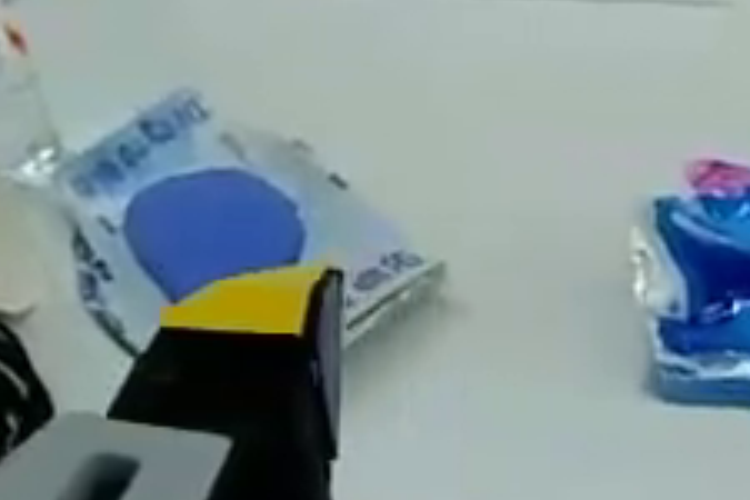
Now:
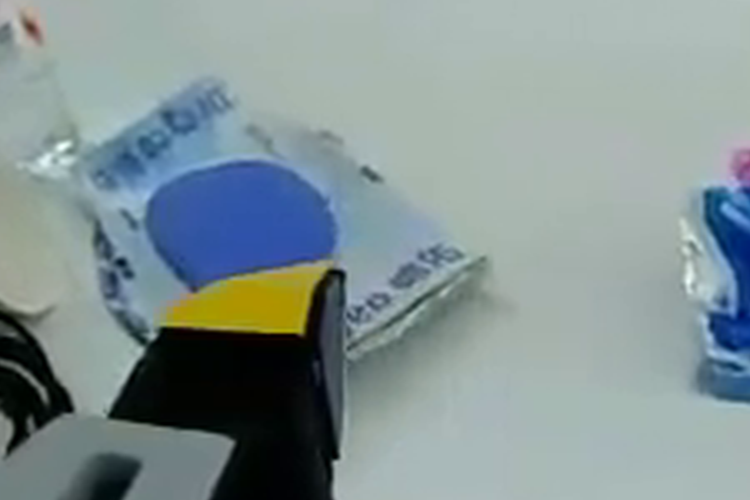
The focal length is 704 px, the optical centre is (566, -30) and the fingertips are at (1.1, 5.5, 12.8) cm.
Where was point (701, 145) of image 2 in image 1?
[659, 154]
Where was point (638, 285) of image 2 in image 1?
[590, 290]
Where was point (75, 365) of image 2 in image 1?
[54, 363]
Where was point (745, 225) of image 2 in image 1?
[696, 233]
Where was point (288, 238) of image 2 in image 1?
[259, 242]
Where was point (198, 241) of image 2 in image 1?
[173, 246]
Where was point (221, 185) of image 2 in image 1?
[196, 191]
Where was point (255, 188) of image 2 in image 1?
[227, 194]
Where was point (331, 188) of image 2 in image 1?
[300, 195]
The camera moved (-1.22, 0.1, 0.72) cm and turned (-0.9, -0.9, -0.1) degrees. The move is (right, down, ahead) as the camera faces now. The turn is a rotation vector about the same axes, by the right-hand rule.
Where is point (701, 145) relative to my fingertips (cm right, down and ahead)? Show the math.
Match in image 1: (659, 154)
Lens distortion: too large to triangulate
Depth by eye ≈ 30.8 cm
Right of the camera ≈ 6.1 cm
Down from the camera ≈ 7.9 cm
Offset = (right, down, depth) − fingertips = (6.1, 7.9, 30.8) − (1.1, 5.5, 12.8) = (5.0, 2.4, 18.0) cm
Between the fingers? no
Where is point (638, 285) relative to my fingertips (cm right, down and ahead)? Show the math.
Match in image 1: (590, 290)
Lens distortion: noticeable, but triangulation still works here
Corrected for the turn = (590, 290) rotated by (0.9, 0.9, 0.1) degrees = (600, 277)
Shift in x = 600 − 638 = -38 px
Pixels from centre = 600 − 566 = 34 px
Depth = (focal length × move right − pixels from centre × move ahead) / shift = (704 × (-1.22) − 34 × 0.72) / (-38) = (-858.88 − 24.48) / (-38) = -883.36 / (-38) = 23.2 cm
Right of the camera ≈ 2.6 cm
Down from the camera ≈ 11.2 cm
Offset = (right, down, depth) − fingertips = (2.6, 11.2, 23.2) − (1.1, 5.5, 12.8) = (1.5, 5.7, 10.4) cm
Between the fingers? no
